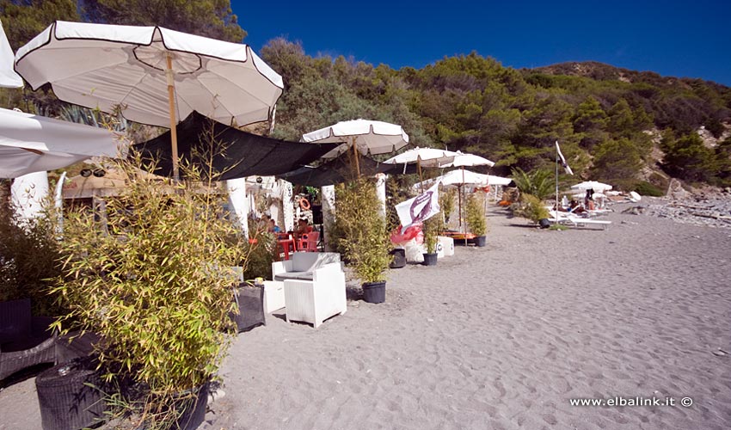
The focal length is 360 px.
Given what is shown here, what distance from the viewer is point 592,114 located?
3219cm

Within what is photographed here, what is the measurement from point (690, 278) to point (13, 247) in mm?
8280

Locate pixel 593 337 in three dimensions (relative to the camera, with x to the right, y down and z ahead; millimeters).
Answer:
(2161, 1160, 3398)

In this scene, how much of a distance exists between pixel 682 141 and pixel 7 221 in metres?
48.3

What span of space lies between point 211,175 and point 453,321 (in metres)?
2.96

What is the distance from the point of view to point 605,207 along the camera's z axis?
20906 millimetres

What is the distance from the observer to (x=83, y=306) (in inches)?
84.4

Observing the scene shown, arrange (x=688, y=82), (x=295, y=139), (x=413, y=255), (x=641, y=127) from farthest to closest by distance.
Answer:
1. (x=688, y=82)
2. (x=641, y=127)
3. (x=295, y=139)
4. (x=413, y=255)

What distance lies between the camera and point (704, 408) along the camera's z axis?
2289 millimetres

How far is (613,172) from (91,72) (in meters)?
34.6

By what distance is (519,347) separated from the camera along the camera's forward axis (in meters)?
3.23

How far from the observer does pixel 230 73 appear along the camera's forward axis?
3195 mm

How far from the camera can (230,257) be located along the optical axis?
213cm

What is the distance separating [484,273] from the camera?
630 cm

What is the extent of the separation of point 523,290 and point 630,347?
6.35 feet

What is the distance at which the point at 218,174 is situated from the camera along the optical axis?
2150 mm

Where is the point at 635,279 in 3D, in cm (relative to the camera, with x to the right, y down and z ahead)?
(408, 98, 543)

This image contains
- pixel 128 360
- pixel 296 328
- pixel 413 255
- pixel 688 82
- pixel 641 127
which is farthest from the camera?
pixel 688 82

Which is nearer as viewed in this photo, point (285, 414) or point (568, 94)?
point (285, 414)

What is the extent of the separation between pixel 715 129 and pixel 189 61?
57.4 metres

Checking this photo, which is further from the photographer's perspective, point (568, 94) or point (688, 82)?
point (688, 82)

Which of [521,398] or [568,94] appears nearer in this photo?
[521,398]

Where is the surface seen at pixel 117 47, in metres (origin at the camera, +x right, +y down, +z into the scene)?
(-1.89, -1.28, 2.74)
